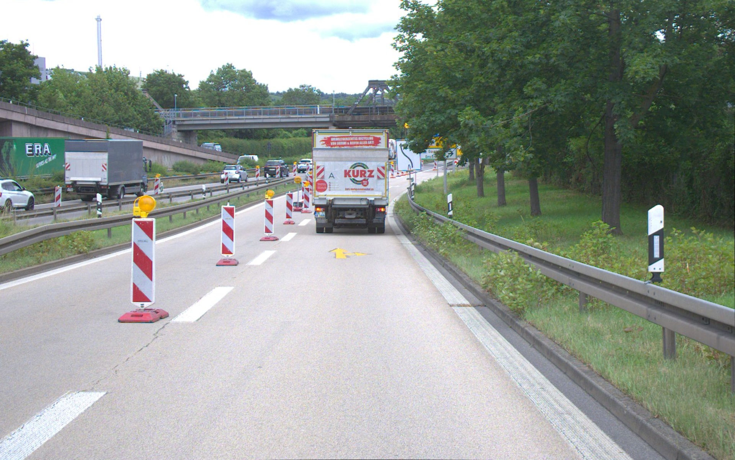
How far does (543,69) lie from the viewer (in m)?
29.3

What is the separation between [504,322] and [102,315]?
5.22 metres

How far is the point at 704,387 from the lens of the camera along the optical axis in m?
9.26

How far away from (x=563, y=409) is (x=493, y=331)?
5.60 meters

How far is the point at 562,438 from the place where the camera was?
8598 mm

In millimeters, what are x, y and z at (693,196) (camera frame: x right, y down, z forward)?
(10223, -886, 40852)

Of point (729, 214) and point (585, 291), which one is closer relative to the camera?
point (585, 291)

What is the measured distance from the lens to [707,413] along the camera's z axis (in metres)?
8.12

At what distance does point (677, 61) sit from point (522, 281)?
1195 cm

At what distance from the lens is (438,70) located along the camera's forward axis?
46.3 m

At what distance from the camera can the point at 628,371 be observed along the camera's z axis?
10416 mm

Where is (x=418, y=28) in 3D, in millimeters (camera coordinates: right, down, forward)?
(1780, -6551, 44036)

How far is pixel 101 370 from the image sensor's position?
1176 centimetres

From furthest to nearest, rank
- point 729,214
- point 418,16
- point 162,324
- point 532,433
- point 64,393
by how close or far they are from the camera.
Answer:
1. point 418,16
2. point 729,214
3. point 162,324
4. point 64,393
5. point 532,433

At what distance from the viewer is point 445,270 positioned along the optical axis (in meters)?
26.7

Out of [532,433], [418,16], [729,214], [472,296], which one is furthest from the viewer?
[418,16]

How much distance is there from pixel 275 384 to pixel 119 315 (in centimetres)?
636

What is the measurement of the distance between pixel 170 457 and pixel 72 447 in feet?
2.30

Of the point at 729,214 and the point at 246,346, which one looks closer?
the point at 246,346

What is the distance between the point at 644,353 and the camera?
36.7 ft

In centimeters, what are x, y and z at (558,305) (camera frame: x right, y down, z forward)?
(233, 95, 1576)

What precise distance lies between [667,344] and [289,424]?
13.9ft
